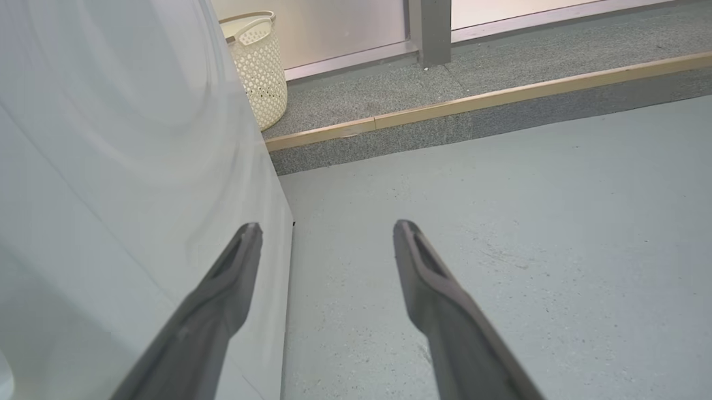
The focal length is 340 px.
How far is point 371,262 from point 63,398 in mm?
490

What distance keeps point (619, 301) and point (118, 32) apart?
0.711 metres

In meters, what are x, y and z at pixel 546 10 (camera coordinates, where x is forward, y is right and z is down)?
(1.046, 0.588, -0.587)

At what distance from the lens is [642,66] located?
2.630ft

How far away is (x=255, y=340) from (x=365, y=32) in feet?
3.063

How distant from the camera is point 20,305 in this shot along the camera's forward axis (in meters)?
0.173

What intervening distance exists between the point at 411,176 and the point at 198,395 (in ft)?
2.609

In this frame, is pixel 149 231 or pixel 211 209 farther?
pixel 211 209

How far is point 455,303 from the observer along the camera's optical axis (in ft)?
0.274

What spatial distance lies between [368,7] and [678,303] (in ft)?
3.151

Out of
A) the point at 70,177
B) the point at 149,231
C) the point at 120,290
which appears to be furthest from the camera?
the point at 149,231

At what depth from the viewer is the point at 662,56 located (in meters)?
0.810

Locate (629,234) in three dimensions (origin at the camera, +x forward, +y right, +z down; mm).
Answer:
(616, 474, 59)

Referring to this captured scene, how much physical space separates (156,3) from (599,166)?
850 millimetres

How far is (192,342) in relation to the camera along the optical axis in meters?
0.069

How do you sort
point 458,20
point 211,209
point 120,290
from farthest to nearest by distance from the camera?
point 458,20 > point 211,209 > point 120,290

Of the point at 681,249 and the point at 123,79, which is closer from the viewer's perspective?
the point at 123,79

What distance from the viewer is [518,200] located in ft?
2.361

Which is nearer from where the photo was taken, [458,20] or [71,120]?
[71,120]

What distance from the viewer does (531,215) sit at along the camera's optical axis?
0.684m

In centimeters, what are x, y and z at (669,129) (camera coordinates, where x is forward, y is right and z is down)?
(78.4, 70.4, -15.9)

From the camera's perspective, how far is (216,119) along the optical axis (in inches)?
16.03

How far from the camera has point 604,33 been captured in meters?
0.949
